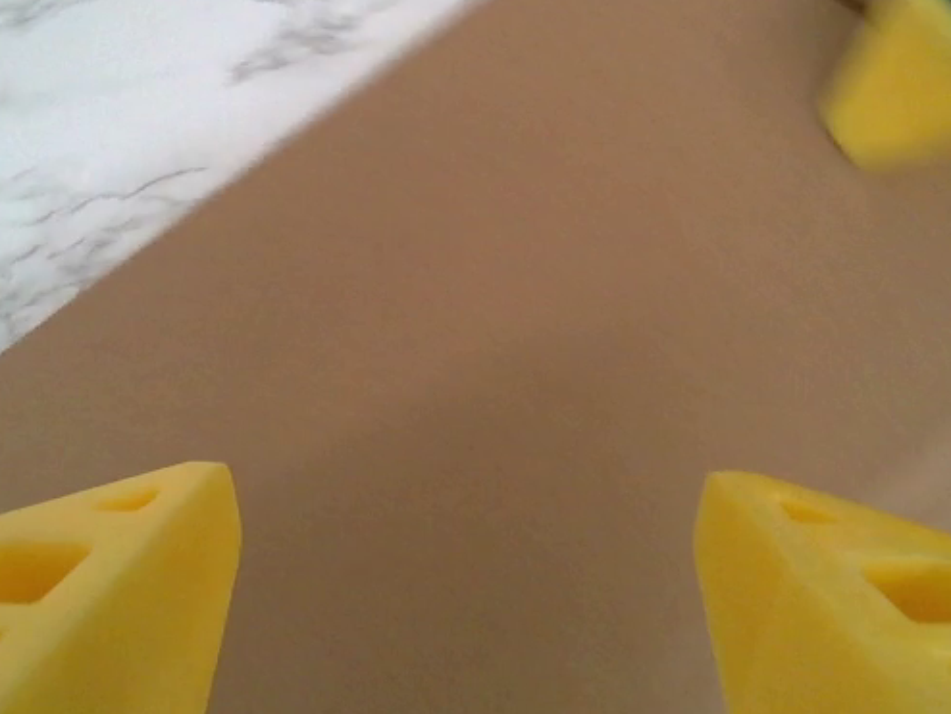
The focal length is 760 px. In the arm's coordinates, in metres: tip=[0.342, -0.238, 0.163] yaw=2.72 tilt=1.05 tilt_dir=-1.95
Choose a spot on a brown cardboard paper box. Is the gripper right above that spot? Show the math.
Brown cardboard paper box: at (572, 270)
Where the gripper would land: (501, 593)
Gap right in the image ≈ 0.019 m
Gap up in the image ≈ 0.071 m
Image right, in the arm's axes = (cos(yaw), sin(yaw)) = (cos(2.72), sin(2.72)) = (-0.912, 0.409)
Image up, in the arm's axes = (-sin(yaw), cos(yaw)) = (-0.409, -0.912)
Move = gap right * image right + gap up * image up = 0.019 * (-0.912, 0.409) + 0.071 * (-0.409, -0.912) = (-0.046, -0.057) m
New position = tip + move = (0.342, -0.238) + (-0.046, -0.057) = (0.296, -0.295) m
Length of the move = sqrt((-0.046)^2 + (-0.057)^2) = 0.073 m
Lined up (within 0.02 m)? 0.073 >= 0.02, so no
